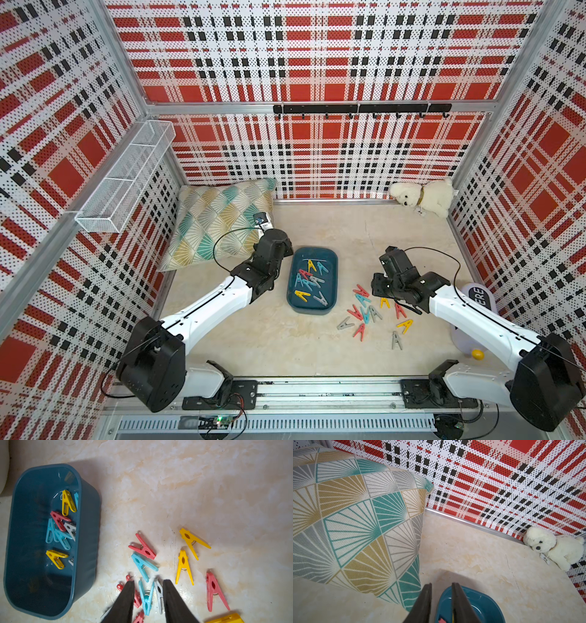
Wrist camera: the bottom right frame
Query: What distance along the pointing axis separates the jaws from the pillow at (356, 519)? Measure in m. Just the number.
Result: 0.097
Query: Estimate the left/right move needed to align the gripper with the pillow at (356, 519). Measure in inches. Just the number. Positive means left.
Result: +5.5
